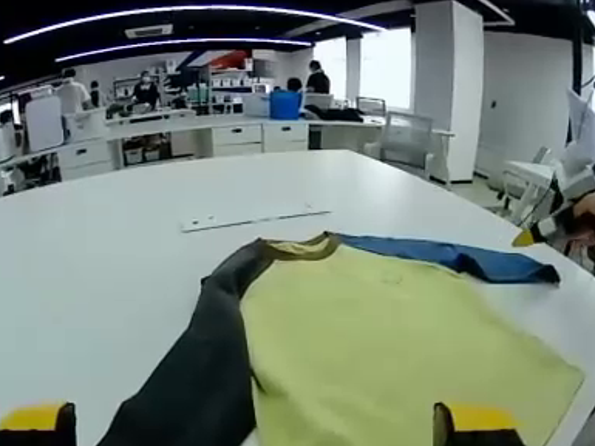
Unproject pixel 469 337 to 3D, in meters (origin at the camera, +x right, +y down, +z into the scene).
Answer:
(0.206, 0.123, 0.329)

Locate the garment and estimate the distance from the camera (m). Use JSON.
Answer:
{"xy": [360, 371], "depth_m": 0.280}

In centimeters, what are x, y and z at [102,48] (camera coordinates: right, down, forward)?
(-344.8, -350.4, 475.6)

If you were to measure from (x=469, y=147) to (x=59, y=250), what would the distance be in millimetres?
4746

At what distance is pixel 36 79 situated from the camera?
427.0 cm

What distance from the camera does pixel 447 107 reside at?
149.88 inches

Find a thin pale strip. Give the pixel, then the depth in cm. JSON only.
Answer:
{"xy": [252, 216], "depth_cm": 61.7}

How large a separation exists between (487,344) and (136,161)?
4768mm

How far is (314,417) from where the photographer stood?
226 millimetres

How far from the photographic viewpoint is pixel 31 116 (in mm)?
1640

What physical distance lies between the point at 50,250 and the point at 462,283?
0.70m

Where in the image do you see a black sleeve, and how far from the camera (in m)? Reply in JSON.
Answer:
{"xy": [183, 417], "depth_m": 0.215}

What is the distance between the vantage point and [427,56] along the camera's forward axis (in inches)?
151.99

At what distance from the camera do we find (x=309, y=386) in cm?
25.7

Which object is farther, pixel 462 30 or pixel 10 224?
pixel 462 30

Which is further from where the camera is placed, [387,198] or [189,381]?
[387,198]

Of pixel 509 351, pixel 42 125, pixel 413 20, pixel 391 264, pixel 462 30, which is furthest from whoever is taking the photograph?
pixel 413 20

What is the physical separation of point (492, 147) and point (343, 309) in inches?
199.67

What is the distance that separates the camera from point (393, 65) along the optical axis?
4.95 meters

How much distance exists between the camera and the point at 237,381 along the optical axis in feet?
0.82
